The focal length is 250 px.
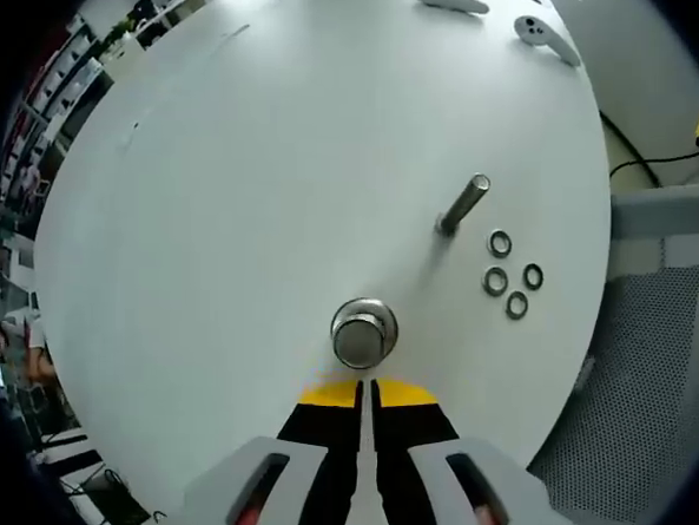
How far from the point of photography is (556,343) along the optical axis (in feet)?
0.432

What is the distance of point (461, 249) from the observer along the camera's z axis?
0.153 meters

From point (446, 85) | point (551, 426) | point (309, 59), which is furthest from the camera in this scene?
point (309, 59)

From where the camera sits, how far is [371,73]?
0.633ft

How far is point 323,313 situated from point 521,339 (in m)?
0.137

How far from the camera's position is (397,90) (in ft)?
0.608

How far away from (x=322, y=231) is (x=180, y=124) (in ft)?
0.756

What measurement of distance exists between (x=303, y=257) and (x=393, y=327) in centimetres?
7.1

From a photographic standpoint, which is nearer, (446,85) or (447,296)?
(447,296)

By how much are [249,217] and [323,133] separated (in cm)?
8.7

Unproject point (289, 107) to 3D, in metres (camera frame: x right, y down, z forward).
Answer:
(-0.056, -0.139, 0.190)

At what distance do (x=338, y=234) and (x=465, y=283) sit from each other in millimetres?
88

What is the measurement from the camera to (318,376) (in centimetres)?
14.5

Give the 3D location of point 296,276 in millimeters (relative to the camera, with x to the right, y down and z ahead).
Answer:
(-34, 9, 158)

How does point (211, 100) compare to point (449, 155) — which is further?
point (211, 100)

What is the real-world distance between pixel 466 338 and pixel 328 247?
10.6 cm

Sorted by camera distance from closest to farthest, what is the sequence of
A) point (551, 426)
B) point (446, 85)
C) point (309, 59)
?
point (551, 426) → point (446, 85) → point (309, 59)

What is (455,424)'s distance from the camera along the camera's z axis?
13.0 centimetres

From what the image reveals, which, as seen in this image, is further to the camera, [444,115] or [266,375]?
[444,115]

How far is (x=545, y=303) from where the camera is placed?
13.9cm

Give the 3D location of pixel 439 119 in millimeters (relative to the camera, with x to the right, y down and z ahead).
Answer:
(73, -120, 175)

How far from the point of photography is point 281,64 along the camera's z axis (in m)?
0.210

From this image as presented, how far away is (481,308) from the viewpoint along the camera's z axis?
14.4cm
